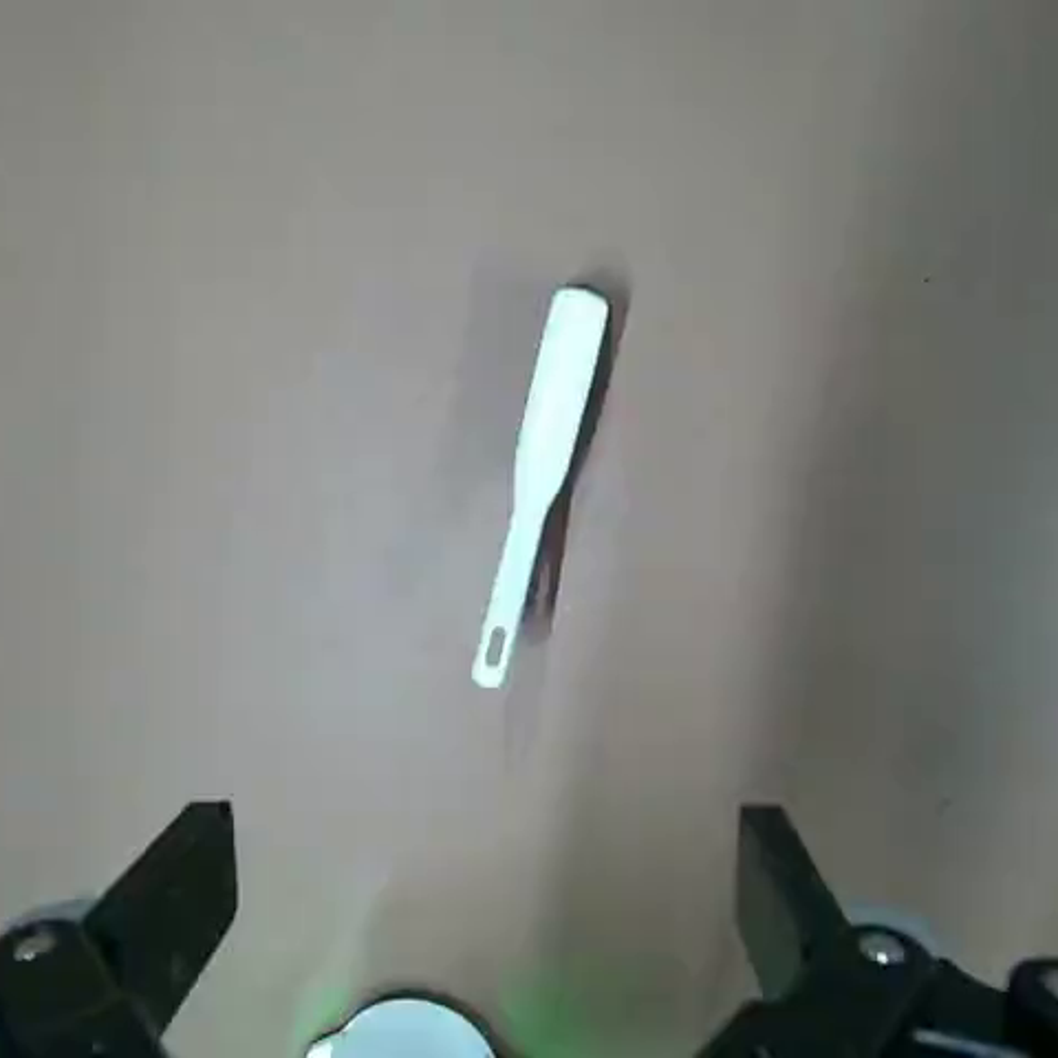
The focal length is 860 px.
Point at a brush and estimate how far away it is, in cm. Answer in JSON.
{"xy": [538, 474], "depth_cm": 58.7}
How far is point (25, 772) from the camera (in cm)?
72.1
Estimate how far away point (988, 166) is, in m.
0.577
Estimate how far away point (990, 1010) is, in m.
0.093
